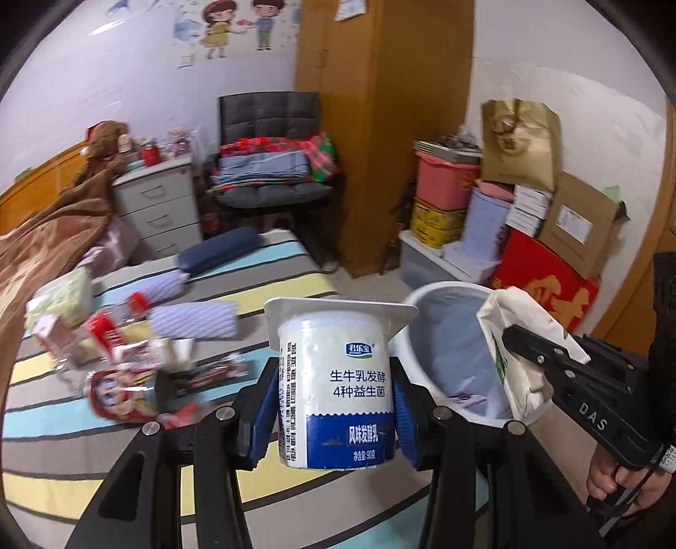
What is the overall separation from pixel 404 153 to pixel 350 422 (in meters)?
1.033

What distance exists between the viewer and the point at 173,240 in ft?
3.207

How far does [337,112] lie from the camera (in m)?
0.862

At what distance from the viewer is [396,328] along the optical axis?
0.351 feet

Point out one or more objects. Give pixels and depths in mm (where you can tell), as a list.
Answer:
- glossy white-and-blue plastic yogurt cup [338,388]: 82 mm
- striped bed [77,450]

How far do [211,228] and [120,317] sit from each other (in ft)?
3.281

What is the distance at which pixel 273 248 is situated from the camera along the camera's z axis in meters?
0.416

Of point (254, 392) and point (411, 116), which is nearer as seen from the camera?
point (254, 392)

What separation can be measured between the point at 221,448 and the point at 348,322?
0.060 meters

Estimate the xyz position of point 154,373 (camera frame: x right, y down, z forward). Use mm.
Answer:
(-151, 66, 172)

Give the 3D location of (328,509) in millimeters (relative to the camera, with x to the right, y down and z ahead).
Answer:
(-5, 160, 144)

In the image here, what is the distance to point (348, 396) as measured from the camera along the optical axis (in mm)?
82

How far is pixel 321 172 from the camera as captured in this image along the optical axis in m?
0.883

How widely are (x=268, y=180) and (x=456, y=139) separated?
0.759 metres

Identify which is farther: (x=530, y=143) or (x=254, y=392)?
(x=530, y=143)

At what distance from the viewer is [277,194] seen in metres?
0.824

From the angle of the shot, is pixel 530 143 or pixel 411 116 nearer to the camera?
pixel 530 143

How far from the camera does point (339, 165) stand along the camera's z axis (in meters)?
0.970
